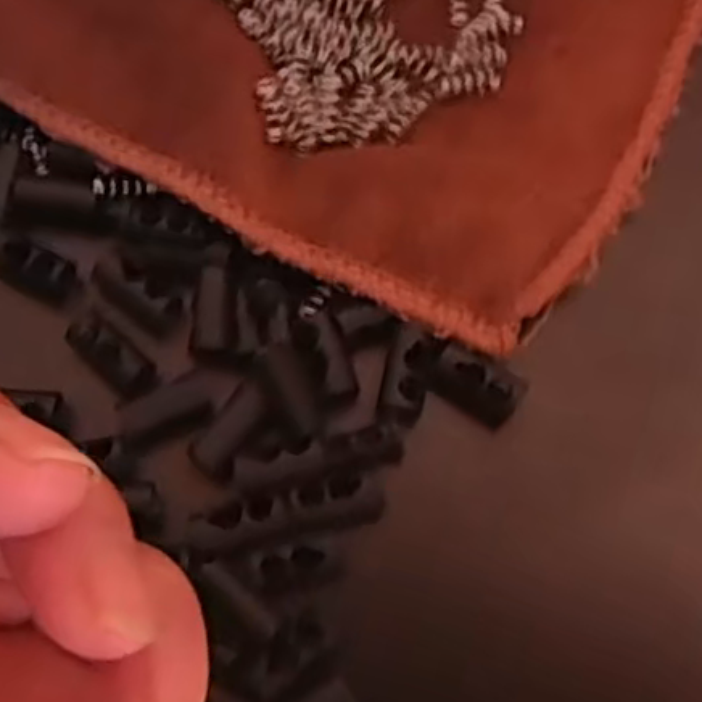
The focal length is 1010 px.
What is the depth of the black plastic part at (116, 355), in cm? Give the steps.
Opposite edges: (74, 321), (148, 390)
Physical size ≈ 2.0 cm
Apparent size = √((148 − 74)² + (390 − 321)²) = 101 px
Distance = focal length × physical size / apparent size = 1010 × 2.0 / 101 = 20.0 cm
